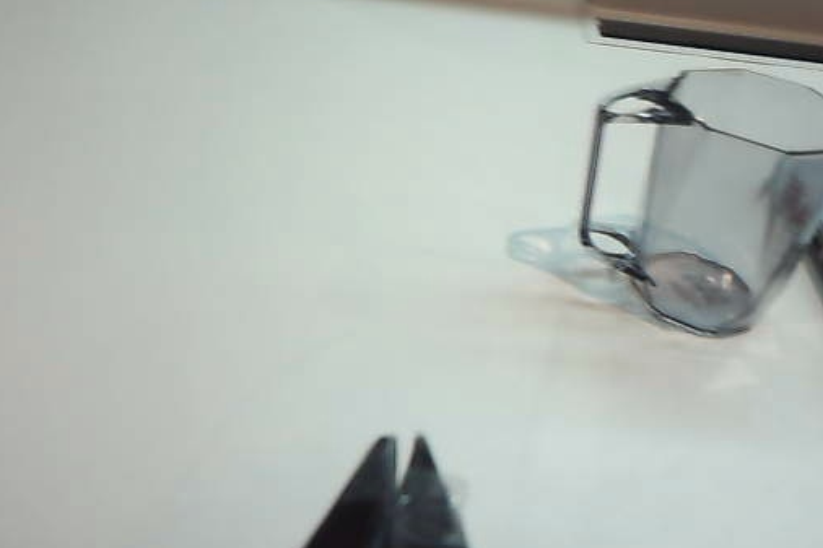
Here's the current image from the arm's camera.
The cup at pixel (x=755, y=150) — how far ahead of the fingertips along the approach axis? Answer in inches. Answer in JSON.
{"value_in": 7.4}
how far sideways is the cup from the tool tip
Answer in inches. Answer in JSON. Positive means right.
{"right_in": 4.5}
